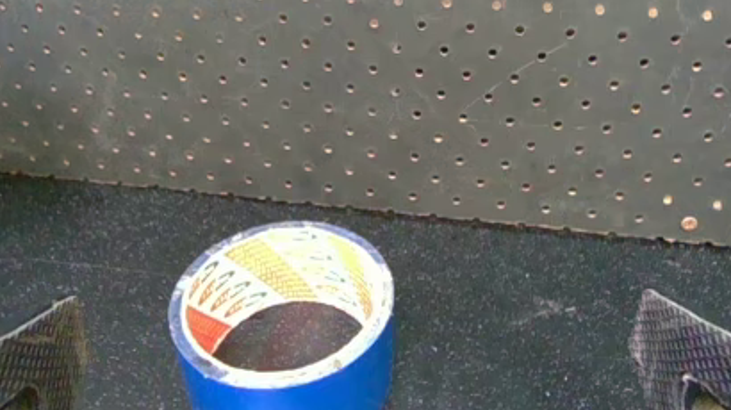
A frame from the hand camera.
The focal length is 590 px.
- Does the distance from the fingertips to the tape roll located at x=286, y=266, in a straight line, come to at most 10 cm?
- no
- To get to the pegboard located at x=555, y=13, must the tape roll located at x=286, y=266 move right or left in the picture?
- right
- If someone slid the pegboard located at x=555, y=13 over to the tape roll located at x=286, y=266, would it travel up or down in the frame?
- down
